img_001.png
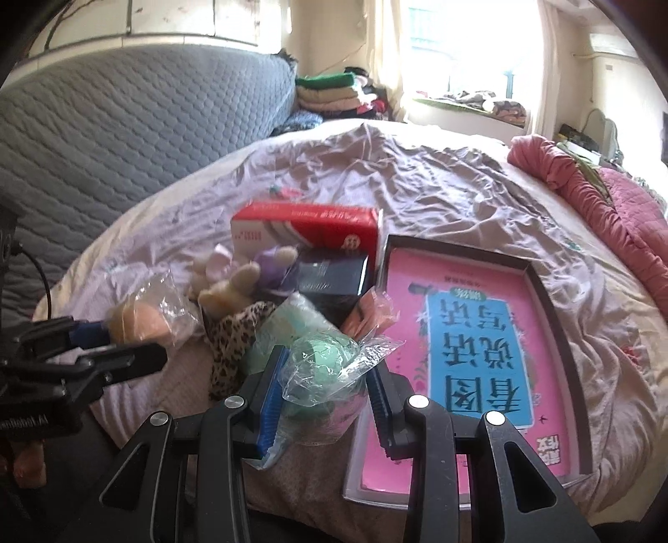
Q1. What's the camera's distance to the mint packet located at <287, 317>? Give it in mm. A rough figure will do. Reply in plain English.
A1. Roughly 192 mm.

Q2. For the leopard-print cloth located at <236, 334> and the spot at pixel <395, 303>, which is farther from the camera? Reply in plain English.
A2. The more distant is the spot at pixel <395, 303>.

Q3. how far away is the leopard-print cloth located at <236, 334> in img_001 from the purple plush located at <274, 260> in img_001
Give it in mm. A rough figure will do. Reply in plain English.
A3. Best guess: 75 mm.

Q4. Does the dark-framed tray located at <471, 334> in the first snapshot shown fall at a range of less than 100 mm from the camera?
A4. Nope

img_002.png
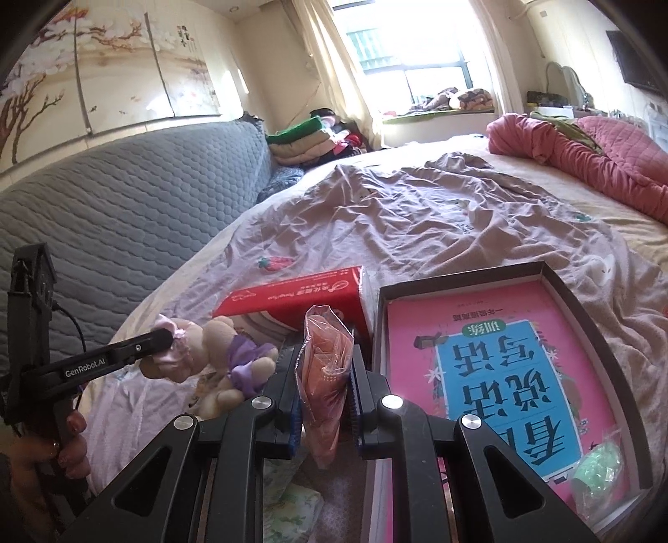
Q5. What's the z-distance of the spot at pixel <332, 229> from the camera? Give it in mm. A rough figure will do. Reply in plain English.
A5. 568 mm.

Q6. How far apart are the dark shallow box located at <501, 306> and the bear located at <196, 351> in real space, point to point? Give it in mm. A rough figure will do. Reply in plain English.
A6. They're about 320 mm apart.

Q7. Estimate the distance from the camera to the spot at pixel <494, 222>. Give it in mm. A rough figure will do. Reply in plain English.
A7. I'd say 347 mm.

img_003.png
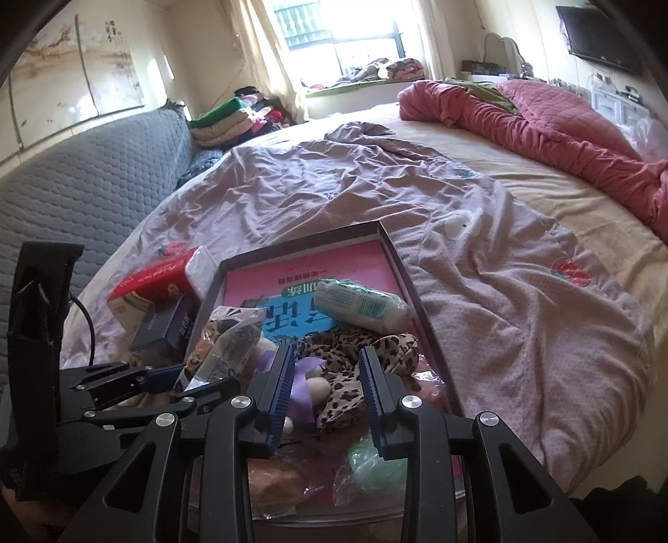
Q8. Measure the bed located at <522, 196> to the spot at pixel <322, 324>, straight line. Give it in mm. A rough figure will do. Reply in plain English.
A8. About 408 mm apart.

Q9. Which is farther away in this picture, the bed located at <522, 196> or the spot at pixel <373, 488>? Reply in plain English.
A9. It's the bed located at <522, 196>.

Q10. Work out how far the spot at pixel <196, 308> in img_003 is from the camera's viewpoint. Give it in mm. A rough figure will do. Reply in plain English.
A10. About 278 mm.

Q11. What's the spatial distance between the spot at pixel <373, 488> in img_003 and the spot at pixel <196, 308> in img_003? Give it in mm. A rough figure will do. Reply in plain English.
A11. Somewhere around 265 mm.

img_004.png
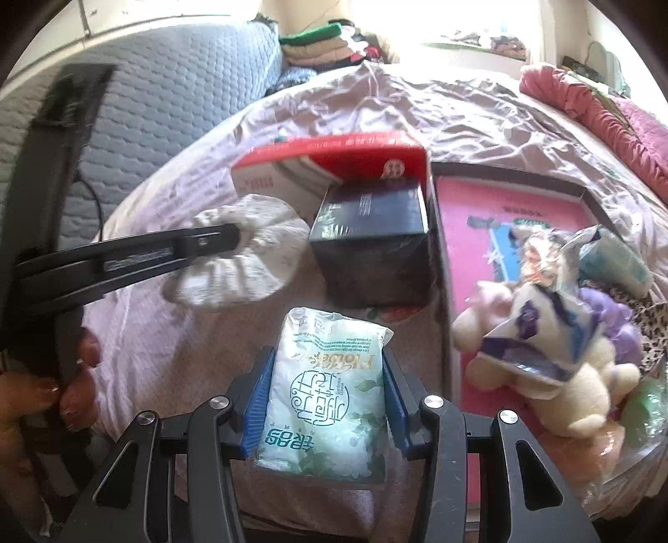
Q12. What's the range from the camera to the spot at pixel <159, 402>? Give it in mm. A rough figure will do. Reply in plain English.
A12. Estimated at 156 mm.

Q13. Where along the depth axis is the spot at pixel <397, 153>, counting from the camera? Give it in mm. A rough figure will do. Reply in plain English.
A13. 176 mm, roughly.

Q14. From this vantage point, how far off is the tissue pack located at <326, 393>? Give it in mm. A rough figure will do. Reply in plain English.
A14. I'd estimate 98 mm.

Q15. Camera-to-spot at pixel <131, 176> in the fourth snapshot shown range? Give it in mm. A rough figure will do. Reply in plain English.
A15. The camera is 474 mm from the spot at pixel <131, 176> in the fourth snapshot shown.

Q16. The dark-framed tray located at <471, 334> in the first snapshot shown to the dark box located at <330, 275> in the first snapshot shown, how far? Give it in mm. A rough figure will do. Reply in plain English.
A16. Roughly 161 mm in a straight line.

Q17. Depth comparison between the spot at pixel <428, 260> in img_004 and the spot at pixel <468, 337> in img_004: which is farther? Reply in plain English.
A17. The spot at pixel <428, 260> in img_004, by depth.

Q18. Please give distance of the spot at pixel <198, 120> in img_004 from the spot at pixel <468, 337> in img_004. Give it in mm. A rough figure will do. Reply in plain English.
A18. I get 969 mm.

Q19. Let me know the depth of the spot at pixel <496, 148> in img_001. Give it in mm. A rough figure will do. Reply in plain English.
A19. It's roughly 1126 mm from the lens.

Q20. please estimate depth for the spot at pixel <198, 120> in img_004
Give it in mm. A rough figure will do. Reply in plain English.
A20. 674 mm or so.

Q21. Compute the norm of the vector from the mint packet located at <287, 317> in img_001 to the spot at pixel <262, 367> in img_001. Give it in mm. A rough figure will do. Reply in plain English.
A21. The distance is about 42 mm.

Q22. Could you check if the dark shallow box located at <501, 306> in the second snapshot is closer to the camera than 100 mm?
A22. Nope

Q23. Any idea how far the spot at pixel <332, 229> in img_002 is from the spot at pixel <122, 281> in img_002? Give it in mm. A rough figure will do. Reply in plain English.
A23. Close to 595 mm.

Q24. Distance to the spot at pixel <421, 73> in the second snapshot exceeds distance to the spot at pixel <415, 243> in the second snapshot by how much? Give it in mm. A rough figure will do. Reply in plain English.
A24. Something like 1954 mm.

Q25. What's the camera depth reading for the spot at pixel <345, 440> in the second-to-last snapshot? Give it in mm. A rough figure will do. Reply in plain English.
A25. I'd say 144 mm.

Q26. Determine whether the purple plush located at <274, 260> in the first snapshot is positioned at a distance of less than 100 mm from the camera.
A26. Nope

